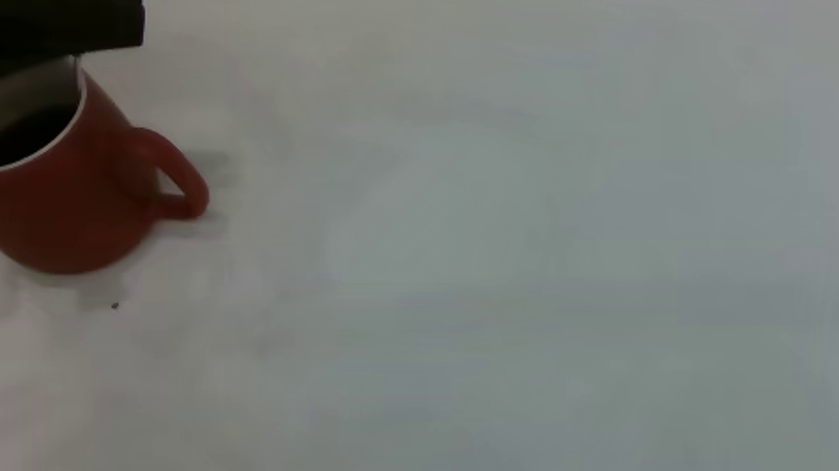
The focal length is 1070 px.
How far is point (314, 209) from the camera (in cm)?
59.0
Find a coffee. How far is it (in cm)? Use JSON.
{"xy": [23, 137], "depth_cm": 55.3}
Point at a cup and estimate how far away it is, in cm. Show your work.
Pixel: (82, 199)
Edges: (103, 91), (103, 266)
Size in pixels = 266 - 91 = 175 px
Real size ≈ 9.2 cm
Distance = focal length · real size / size in pixels = 1070 · 9.2 / 175 = 56.3 cm
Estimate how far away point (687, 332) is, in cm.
54.5
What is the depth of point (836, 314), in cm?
54.7
